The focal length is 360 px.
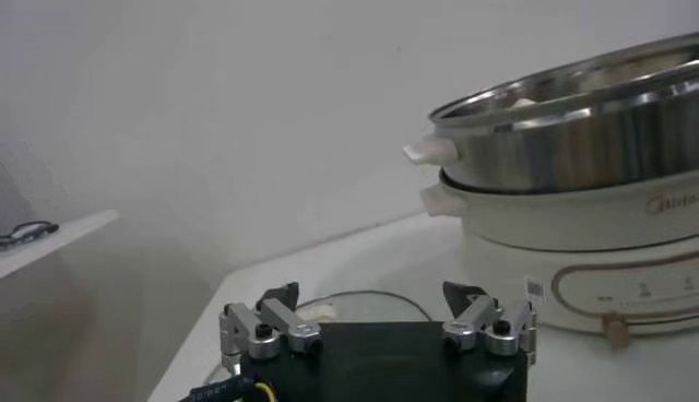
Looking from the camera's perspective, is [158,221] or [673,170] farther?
[158,221]

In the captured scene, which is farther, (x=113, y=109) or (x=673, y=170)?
(x=113, y=109)

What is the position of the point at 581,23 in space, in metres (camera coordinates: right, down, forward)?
(0.429, -0.339, 0.665)

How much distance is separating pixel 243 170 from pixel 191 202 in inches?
4.94

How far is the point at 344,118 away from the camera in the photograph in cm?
69.2

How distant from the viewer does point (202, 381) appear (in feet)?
1.449

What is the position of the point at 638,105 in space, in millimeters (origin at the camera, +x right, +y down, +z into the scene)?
(193, -67, 240)

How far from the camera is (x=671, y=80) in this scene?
23.2cm

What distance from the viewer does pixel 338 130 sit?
2.287 ft

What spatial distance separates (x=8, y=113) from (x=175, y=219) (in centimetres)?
34.8

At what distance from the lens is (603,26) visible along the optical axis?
66.9cm

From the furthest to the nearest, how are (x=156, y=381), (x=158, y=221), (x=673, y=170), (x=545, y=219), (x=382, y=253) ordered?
(x=156, y=381), (x=158, y=221), (x=382, y=253), (x=545, y=219), (x=673, y=170)

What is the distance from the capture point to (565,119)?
0.259 metres

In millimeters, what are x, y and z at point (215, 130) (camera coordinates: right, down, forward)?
(-263, -142, 686)

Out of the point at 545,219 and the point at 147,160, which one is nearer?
the point at 545,219

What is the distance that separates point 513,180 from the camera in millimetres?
304

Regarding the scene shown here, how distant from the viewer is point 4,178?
0.691 metres

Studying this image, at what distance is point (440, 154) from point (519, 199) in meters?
0.089

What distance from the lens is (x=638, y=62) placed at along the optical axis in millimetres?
424

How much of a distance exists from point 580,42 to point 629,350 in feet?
1.977

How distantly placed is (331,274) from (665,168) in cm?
46.2

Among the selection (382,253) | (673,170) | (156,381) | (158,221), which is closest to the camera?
(673,170)

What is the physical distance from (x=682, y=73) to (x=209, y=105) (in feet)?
2.179
